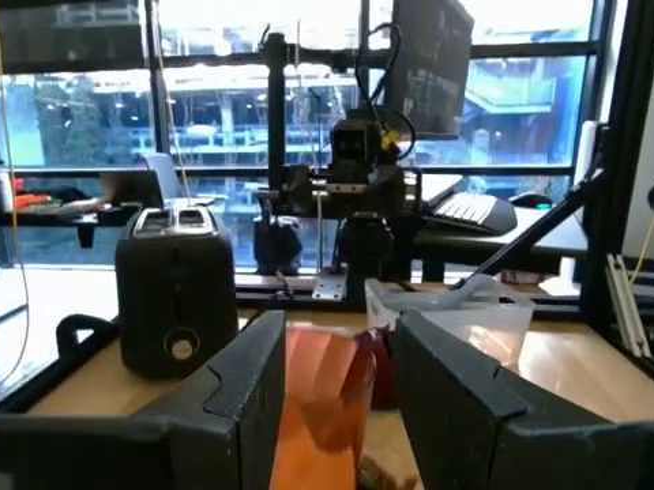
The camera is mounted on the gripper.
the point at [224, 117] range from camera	3.30 m
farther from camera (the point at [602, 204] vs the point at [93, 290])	The point at [93, 290]
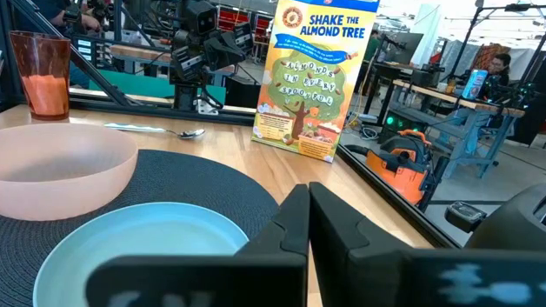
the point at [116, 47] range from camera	1.88 m
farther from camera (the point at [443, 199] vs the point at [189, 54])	The point at [443, 199]
